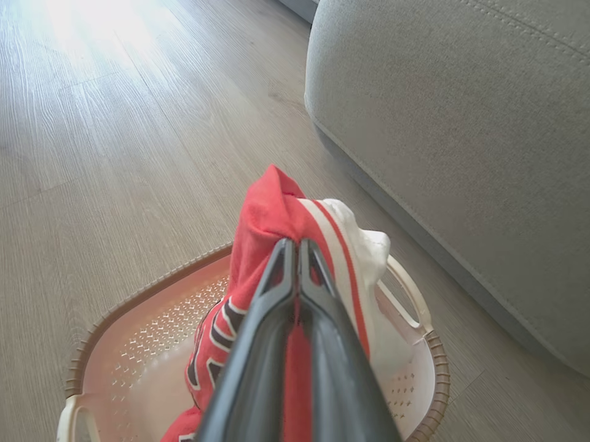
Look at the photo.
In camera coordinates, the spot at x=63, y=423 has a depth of 0.226m.
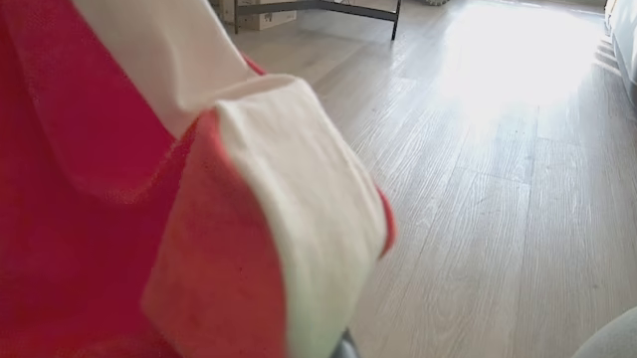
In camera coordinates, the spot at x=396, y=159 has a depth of 1.293m.
